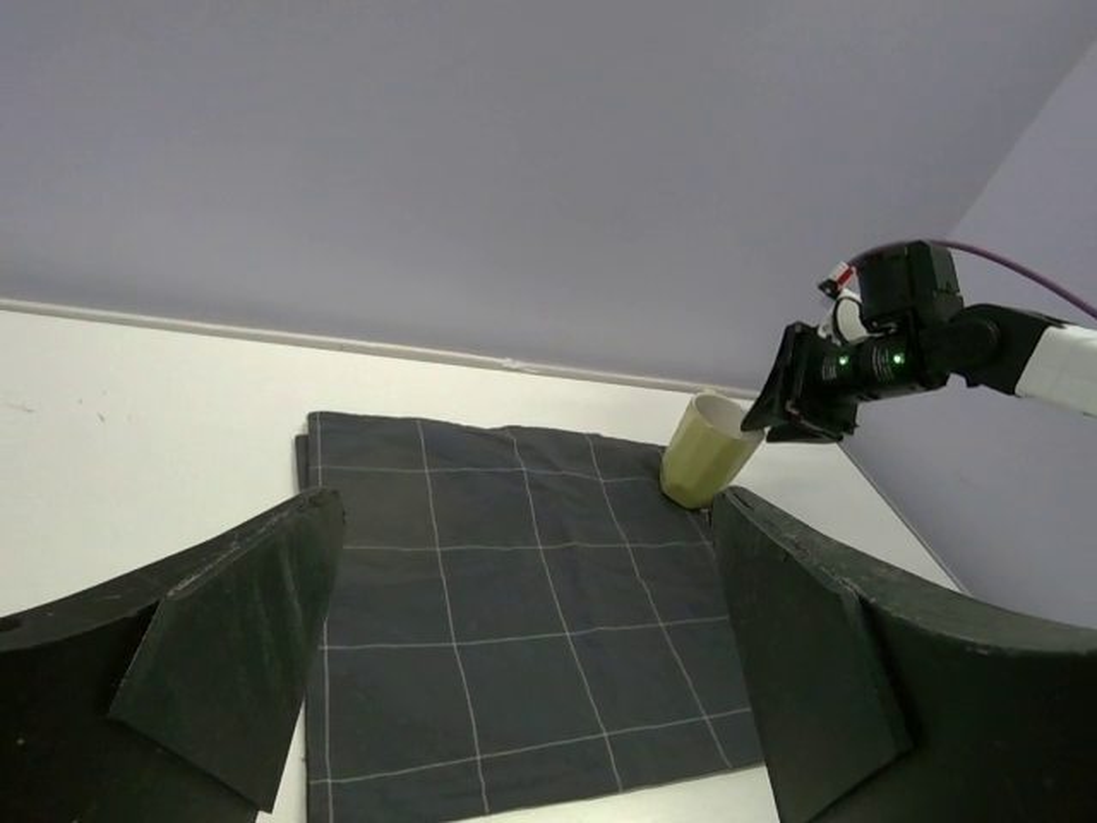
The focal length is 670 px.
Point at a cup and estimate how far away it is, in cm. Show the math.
Pixel: (710, 446)
Opposite edges: (672, 499), (736, 404)
Span in the image = sqrt((736 - 672)^2 + (499 - 404)^2) = 115 px
Real span: about 12.3 cm
Distance = focal length * real span / span in the image = 670 * 12.3 / 115 = 71.7 cm
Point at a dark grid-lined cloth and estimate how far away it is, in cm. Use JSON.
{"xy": [532, 643], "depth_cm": 52.5}
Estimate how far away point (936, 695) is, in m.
0.064
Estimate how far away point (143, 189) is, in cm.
60.6
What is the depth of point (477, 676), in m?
0.487
